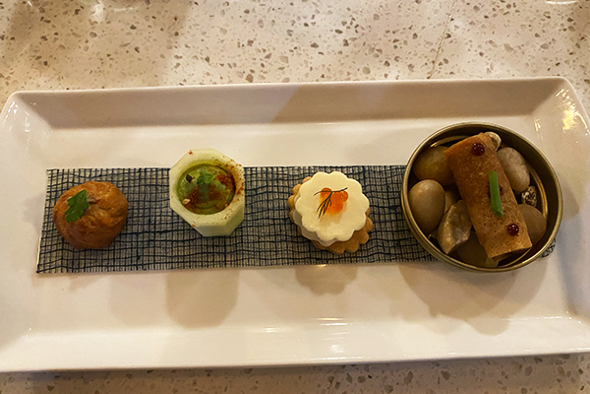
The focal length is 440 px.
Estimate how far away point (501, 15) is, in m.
0.327
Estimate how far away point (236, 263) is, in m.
0.257
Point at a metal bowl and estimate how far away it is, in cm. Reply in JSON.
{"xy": [537, 178], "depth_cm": 25.6}
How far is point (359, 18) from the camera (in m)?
0.326
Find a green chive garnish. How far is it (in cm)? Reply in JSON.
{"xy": [495, 194], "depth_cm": 23.0}
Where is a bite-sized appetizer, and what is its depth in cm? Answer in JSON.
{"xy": [488, 196], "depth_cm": 23.3}
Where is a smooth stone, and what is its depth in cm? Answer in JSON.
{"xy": [427, 204], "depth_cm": 23.8}
